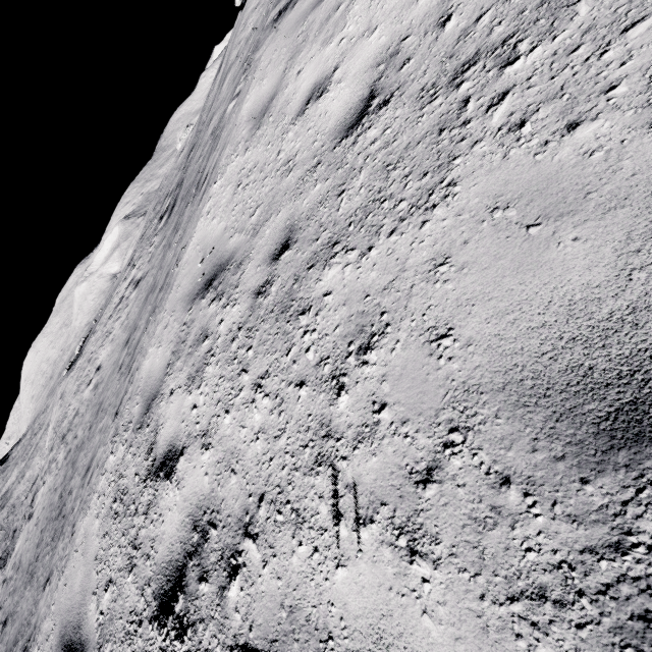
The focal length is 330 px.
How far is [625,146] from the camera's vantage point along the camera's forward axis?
123cm

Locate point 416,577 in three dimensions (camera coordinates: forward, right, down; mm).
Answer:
(1232, 341, 949)

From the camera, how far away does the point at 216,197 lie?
185 inches

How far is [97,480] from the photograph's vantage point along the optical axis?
188 inches

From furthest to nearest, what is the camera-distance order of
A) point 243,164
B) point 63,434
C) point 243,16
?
point 63,434 > point 243,16 > point 243,164

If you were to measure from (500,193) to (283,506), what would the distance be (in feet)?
6.49

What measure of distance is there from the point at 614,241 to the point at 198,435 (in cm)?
299

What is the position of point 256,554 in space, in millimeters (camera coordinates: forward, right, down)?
(1884, -403, 1322)

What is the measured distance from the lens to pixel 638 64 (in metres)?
1.33

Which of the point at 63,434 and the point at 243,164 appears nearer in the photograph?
the point at 243,164

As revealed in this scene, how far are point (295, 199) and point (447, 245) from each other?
187cm

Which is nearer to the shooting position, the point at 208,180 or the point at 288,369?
the point at 288,369

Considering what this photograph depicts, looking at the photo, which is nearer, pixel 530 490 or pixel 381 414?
pixel 530 490

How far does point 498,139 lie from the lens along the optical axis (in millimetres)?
1669

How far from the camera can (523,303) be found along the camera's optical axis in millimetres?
1253

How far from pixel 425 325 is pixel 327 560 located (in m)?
1.20

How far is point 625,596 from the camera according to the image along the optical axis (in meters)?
0.85

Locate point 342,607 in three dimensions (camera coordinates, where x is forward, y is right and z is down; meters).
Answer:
(1.41, 0.07, 1.22)

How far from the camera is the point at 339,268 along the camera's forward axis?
2.14 meters

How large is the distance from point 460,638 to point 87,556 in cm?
476

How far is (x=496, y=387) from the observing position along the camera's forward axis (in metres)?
1.23

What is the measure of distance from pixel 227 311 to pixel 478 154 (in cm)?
241

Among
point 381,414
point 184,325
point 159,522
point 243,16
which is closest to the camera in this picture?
point 381,414
